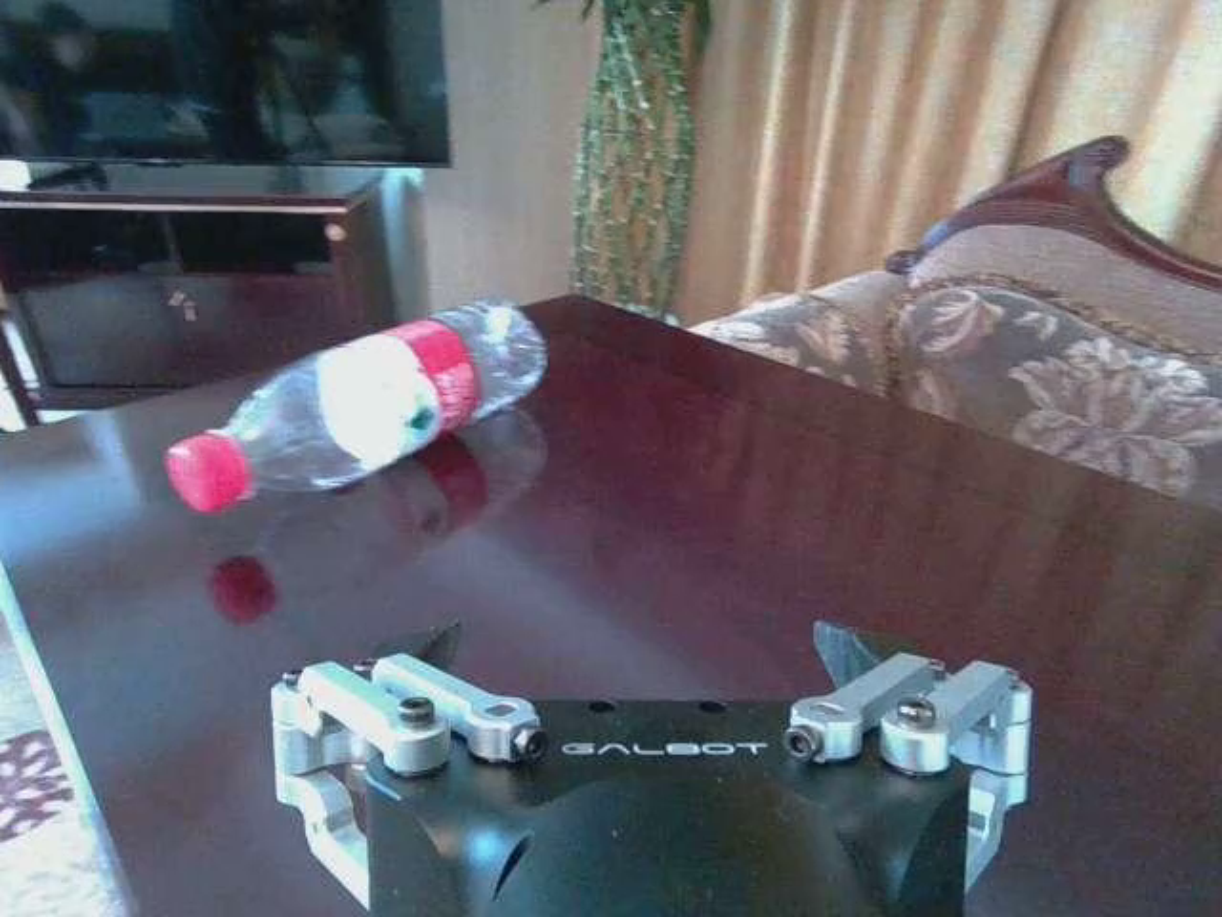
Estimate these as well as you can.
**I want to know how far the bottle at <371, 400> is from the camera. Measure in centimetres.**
35.8 cm

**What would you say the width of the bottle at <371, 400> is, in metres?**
0.061 m

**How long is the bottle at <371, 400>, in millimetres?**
203 mm

